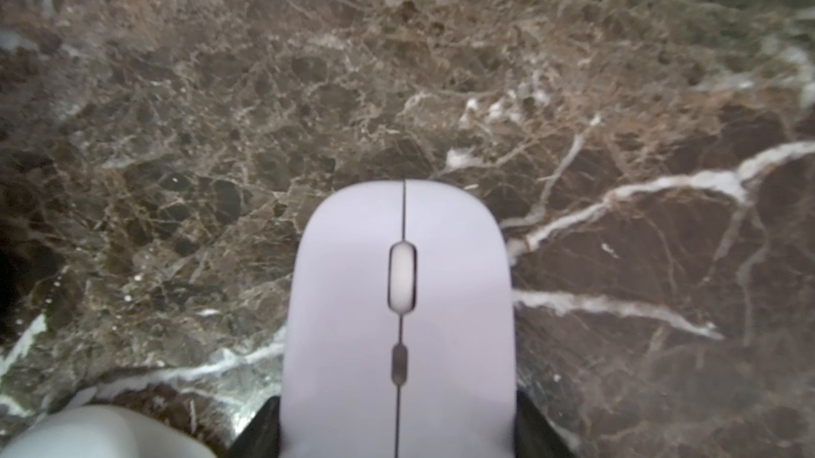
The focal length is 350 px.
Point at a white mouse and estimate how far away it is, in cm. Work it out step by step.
Position in the image: (398, 398)
Opposite edges: (284, 353), (514, 353)
Apparent span = 514 − 284 = 230 px
Real span ≈ 5.5 cm
Distance = focal length × real span ÷ apparent span = 350 × 5.5 ÷ 230 = 8.4 cm
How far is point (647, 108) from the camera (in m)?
0.114
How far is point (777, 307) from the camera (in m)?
0.114
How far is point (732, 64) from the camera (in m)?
0.114
